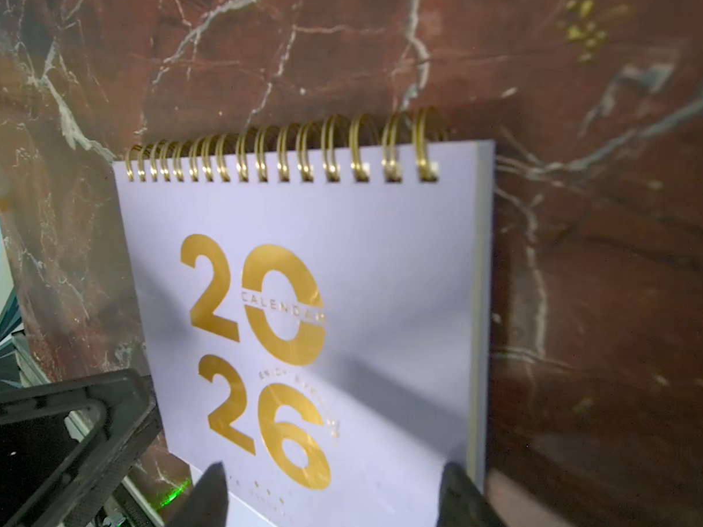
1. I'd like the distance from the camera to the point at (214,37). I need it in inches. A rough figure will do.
5
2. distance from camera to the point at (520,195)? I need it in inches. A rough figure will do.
3
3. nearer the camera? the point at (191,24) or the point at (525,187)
point at (525,187)
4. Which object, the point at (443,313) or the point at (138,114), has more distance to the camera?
point at (138,114)
